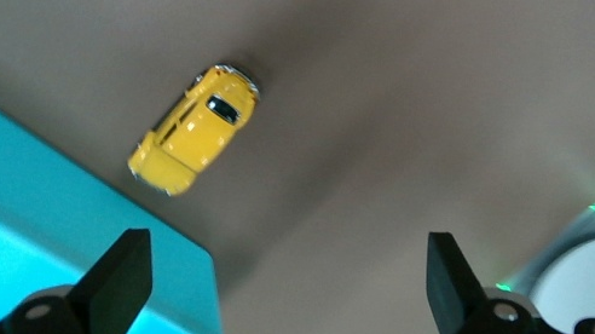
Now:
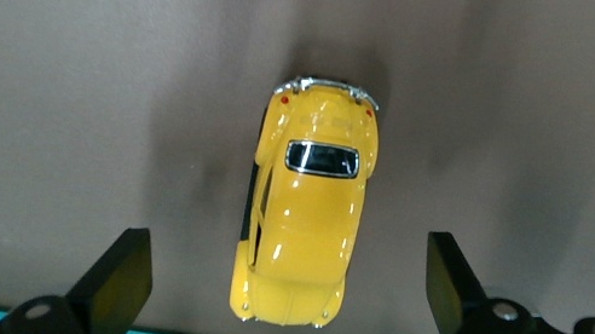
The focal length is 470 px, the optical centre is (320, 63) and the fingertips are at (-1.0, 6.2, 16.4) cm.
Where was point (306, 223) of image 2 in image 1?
[196, 137]
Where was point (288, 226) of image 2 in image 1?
[186, 135]
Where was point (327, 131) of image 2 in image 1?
[230, 97]
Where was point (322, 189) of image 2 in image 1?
[215, 123]
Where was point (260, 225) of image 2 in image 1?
[176, 125]
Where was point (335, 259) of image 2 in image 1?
[200, 161]
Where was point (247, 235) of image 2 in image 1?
[158, 128]
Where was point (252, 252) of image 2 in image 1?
[160, 137]
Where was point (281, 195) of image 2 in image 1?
[194, 117]
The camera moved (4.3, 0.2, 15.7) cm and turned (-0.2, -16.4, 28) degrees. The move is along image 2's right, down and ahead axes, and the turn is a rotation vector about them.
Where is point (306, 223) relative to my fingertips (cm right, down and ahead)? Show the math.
In image 1: (196, 137)
Lens distortion: small
Without the rotation = (196, 137) rotated by (0.2, 16.4, -28) degrees = (376, 150)
Shift in y = 150 − 223 = -73 px
Pixels from centre = 150 − 63 = 87 px
Depth = (focal length × move down − pixels from centre × move ahead) / shift = (470 × 0.2 − 87 × 15.7) / (-73) = (94 − 1365.9) / (-73) = -1271.9 / (-73) = 17.4 cm
Right of the camera = (x − centre x) × depth / focal length = (306 − 320) × 17.4 / 470 = -0.5 cm
Down from the camera = (y − centre y) × depth / focal length = (223 − 63) × 17.4 / 470 = 5.9 cm
Offset = (right, down, depth) − fingertips = (-0.5, 5.9, 17.4) − (-1.0, 6.2, 16.4) = (0.5, -0.3, 1.0) cm
Between the fingers? maybe
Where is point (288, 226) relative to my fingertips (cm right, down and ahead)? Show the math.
In image 1: (186, 135)
Lens distortion: small
Without the rotation = (186, 135) rotated by (0.2, 16.4, -28) degrees = (366, 153)
Shift in x = 366 − 288 = 78 px
Pixels from centre = 366 − 320 = 46 px
Depth = (focal length × move right − pixels from centre × move ahead) / shift = (470 × 4.3 − 46 × 15.7) / 78 = (2021 − 722.2) / 78 = 1298.8 / 78 = 16.7 cm
Right of the camera = (x − centre x) × depth / focal length = (288 − 320) × 16.7 / 470 = -1.1 cm
Down from the camera = (y − centre y) × depth / focal length = (226 − 63) × 16.7 / 470 = 5.8 cm
Offset = (right, down, depth) − fingertips = (-1.1, 5.8, 16.7) − (-1.0, 6.2, 16.4) = (-0.1, -0.4, 0.3) cm
Between the fingers? yes
